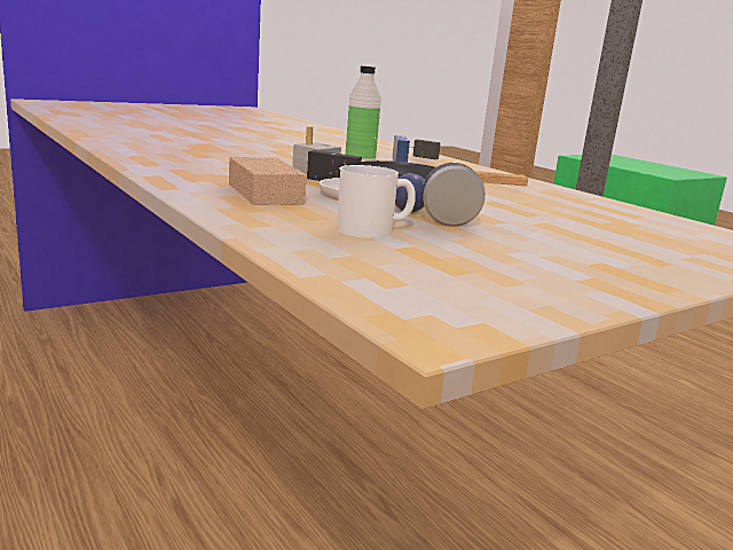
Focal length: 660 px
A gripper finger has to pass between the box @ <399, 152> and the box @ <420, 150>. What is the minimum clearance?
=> 0.07 meters
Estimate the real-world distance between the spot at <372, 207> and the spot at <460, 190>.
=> 0.15 meters
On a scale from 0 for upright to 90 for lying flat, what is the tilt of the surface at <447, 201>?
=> 0°
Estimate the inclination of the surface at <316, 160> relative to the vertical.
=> 0°
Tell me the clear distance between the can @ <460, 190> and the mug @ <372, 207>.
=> 0.05 meters
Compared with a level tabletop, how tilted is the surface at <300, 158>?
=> 90°
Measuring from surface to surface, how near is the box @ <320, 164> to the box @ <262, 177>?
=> 0.08 meters
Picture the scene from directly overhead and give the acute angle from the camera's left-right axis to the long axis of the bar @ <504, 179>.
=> 1°
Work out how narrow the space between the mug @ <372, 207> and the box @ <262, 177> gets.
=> 0.11 meters
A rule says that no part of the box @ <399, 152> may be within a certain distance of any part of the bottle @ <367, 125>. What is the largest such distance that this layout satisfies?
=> 0.05 meters
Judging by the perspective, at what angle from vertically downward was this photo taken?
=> 72°
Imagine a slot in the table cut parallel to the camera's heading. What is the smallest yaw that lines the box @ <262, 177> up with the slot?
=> 26°
